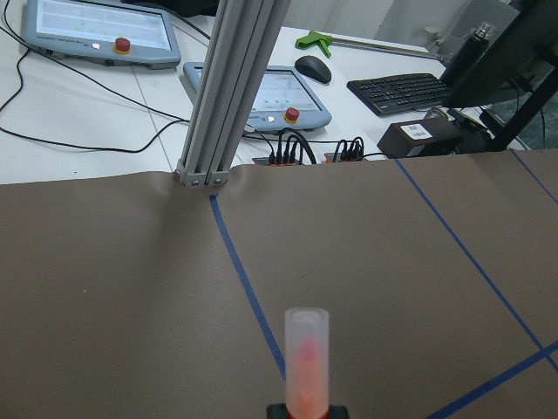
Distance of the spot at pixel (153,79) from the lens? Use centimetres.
Somewhere near 85.7 centimetres.
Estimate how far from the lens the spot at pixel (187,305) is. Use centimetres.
Approximately 43.9 centimetres.
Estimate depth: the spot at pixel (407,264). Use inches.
It's 23.8 inches away.
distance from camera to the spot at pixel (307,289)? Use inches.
Roughly 20.0 inches from the viewpoint.
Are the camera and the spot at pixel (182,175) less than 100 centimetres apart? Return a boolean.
True
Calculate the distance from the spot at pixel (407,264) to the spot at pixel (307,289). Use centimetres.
Approximately 18.4 centimetres.
